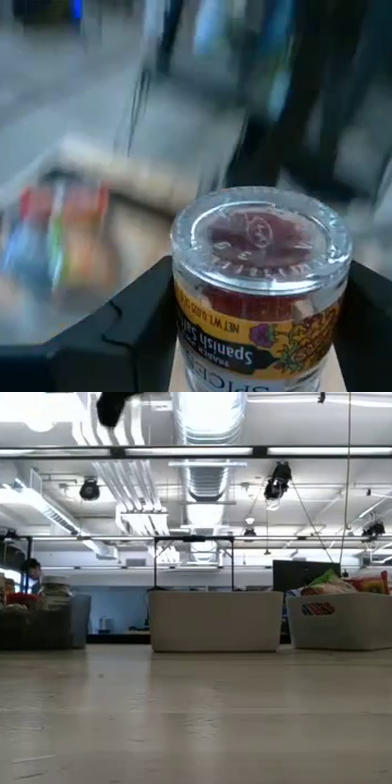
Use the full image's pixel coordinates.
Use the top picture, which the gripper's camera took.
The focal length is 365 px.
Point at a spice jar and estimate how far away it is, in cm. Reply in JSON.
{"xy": [259, 294], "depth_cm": 7.1}
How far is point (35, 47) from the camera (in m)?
3.574
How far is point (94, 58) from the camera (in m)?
3.831
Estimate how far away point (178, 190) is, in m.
0.777
